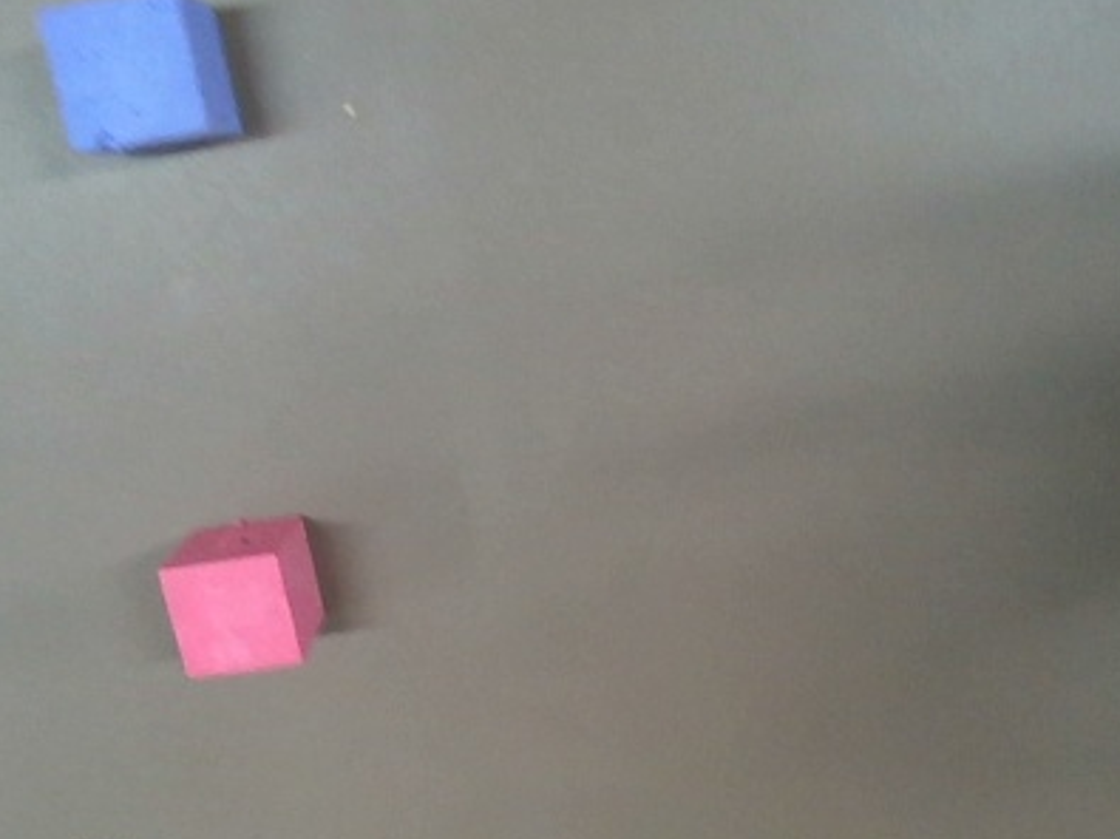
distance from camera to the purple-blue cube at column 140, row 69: 465 millimetres.
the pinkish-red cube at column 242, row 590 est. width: 74 millimetres.
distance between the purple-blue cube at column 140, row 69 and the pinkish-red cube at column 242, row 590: 239 millimetres.
